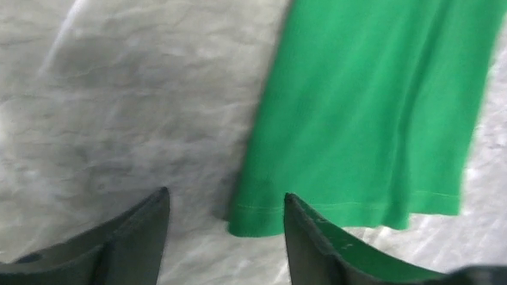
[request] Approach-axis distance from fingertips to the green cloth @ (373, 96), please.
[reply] 3 inches
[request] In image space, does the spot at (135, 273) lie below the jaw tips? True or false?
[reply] true
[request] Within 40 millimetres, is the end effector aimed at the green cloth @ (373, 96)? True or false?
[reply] false
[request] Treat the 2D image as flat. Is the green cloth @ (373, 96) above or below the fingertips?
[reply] above
